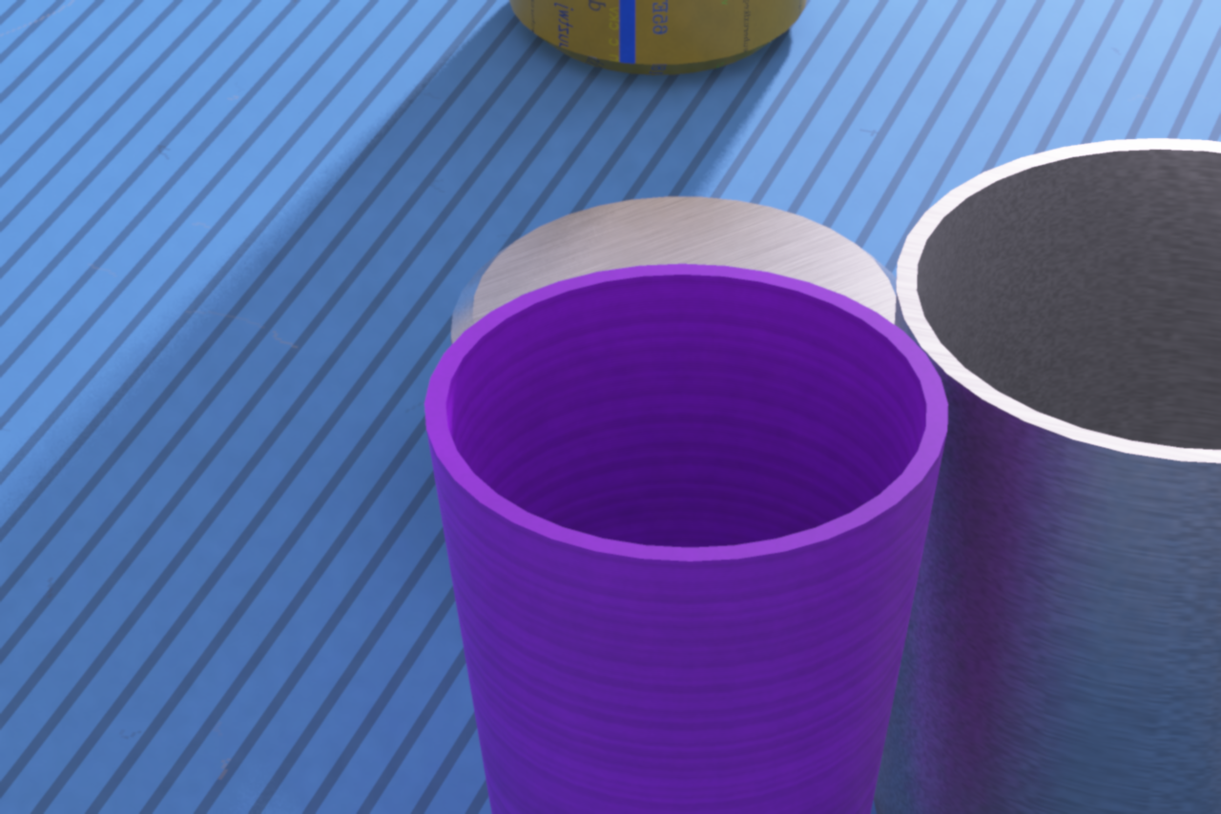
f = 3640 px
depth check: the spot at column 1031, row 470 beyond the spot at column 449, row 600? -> no
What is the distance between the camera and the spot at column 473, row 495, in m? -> 0.50
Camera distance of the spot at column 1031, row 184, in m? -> 0.58
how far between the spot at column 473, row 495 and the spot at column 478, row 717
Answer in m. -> 0.05
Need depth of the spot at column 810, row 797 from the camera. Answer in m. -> 0.52
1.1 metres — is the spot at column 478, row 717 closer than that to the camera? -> yes
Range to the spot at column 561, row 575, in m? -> 0.49
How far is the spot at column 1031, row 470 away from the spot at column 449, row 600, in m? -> 0.15
